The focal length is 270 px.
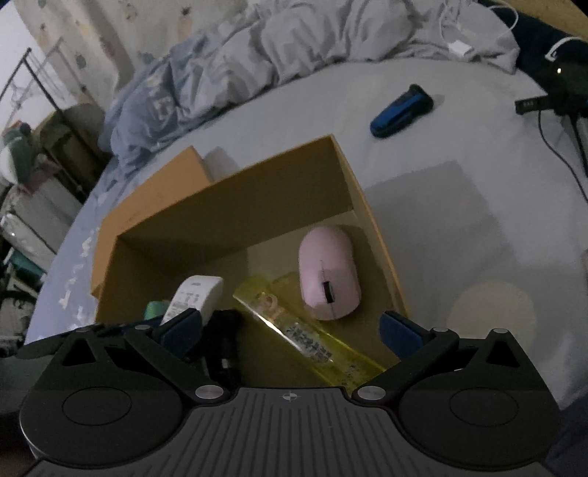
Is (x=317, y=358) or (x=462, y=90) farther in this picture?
(x=462, y=90)

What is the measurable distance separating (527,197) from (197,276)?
0.376 m

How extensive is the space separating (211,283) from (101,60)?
1.565m

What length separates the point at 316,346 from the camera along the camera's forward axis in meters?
0.225

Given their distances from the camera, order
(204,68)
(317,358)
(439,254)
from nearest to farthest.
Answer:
(317,358) → (439,254) → (204,68)

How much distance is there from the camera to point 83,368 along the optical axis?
5.2 cm

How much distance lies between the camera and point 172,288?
37.1 centimetres

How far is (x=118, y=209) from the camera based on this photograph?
1.758 ft

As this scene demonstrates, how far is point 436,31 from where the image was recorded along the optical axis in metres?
0.539

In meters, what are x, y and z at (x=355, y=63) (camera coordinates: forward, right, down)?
(0.654, 0.183, -0.521)

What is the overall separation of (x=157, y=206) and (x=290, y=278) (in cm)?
29.6

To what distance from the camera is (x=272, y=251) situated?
343 mm

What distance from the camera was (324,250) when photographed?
280 mm

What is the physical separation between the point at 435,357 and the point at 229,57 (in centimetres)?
88.7

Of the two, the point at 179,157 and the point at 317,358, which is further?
the point at 179,157

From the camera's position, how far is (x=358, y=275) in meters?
0.281

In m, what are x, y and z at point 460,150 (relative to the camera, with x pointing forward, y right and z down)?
(0.329, 0.244, -0.137)

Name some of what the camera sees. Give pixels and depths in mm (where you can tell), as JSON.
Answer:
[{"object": "mouse", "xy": [329, 271], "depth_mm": 266}, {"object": "box", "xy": [228, 205], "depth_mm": 297}, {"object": "yellow transparent package", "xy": [305, 337]}, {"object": "pale sheet", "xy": [441, 190], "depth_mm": 305}]
